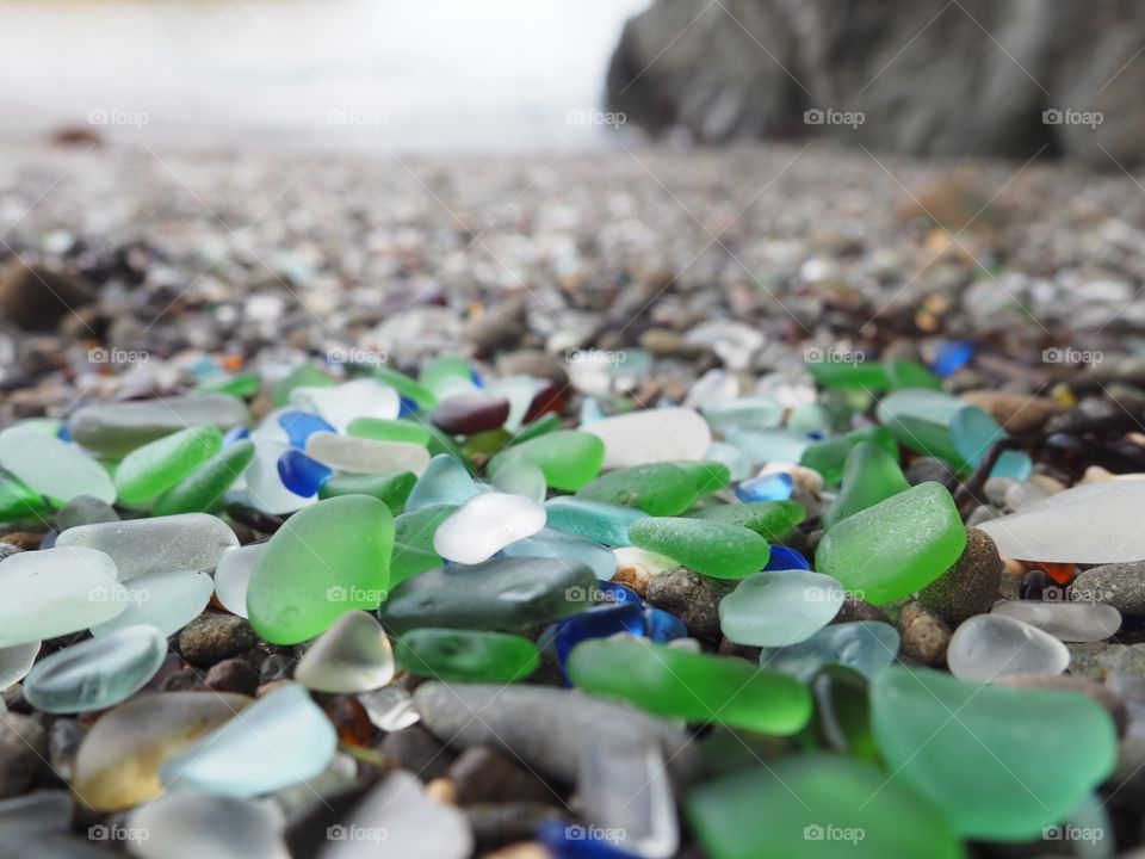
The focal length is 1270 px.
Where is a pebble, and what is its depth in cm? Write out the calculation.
Pixel: (540, 728)
Edges: (416, 706), (698, 752)
Span in the image = √((698 - 416)² + (752 - 706)²) = 286 px
Actual span ≈ 2.7 cm
Depth = focal length × actual span / span in the image = 1270 × 2.7 / 286 = 12.0 cm
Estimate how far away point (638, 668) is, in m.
0.119
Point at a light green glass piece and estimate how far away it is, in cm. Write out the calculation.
Pixel: (691, 684)
Edges: (569, 657), (810, 710)
Span in the image = √((810 - 569)² + (710 - 657)²) = 247 px
Actual span ≈ 2.3 cm
Depth = focal length × actual span / span in the image = 1270 × 2.3 / 247 = 11.8 cm
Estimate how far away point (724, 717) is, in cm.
11.6
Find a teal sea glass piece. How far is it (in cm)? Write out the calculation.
Pixel: (258, 748)
Edges: (165, 784), (329, 721)
Span in the image = √((329 - 165)² + (784 - 721)²) = 176 px
Actual span ≈ 1.6 cm
Depth = focal length × actual span / span in the image = 1270 × 1.6 / 176 = 11.5 cm
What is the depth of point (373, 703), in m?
0.128
